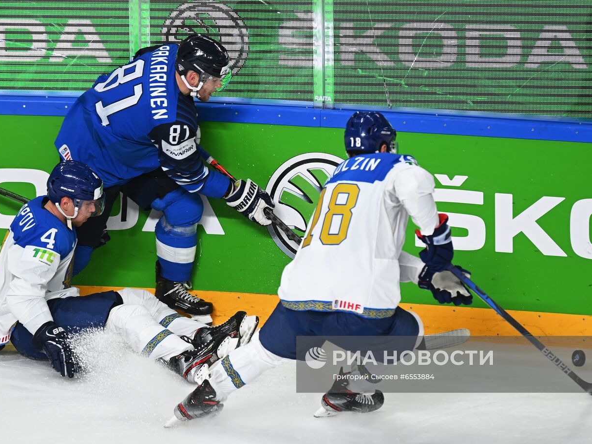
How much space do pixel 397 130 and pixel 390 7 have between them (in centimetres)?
61

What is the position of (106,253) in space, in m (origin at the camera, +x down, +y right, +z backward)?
(0.16, -1.00, -8.12)

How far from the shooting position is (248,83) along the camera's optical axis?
790 centimetres

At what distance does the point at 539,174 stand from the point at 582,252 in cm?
42

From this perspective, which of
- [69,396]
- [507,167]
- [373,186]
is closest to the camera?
[373,186]

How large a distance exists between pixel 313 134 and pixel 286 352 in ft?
8.35

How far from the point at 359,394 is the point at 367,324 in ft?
3.16

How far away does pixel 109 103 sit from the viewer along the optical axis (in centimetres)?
715

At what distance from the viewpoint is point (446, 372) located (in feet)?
22.6

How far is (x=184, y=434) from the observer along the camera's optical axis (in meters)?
5.54

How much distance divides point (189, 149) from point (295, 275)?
1897 millimetres

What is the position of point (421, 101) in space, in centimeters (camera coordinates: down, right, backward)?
(-60, 62, -765)

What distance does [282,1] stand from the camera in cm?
765

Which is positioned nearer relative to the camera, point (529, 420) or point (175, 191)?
point (529, 420)

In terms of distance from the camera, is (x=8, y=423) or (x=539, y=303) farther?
(x=539, y=303)

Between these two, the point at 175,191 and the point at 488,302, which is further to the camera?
the point at 175,191

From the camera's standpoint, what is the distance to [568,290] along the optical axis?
7.41 m

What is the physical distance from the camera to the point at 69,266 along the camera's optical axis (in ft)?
23.0

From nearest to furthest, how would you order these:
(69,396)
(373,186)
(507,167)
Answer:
1. (373,186)
2. (69,396)
3. (507,167)

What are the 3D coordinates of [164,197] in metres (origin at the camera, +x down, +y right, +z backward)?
(-0.12, -0.65, -7.59)

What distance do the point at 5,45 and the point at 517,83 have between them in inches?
104

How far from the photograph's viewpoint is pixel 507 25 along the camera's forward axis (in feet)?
24.5

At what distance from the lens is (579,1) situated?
7371 millimetres
